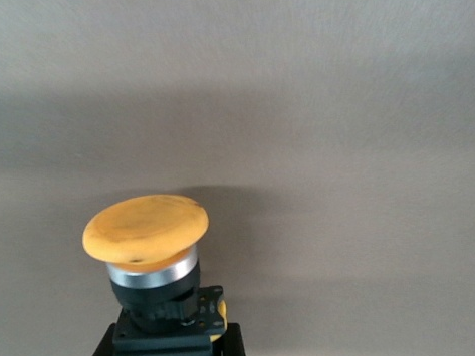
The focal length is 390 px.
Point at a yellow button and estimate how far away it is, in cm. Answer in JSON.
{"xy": [137, 233], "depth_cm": 11.1}
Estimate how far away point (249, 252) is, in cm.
15.7
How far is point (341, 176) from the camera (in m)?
0.14
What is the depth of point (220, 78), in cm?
13.4
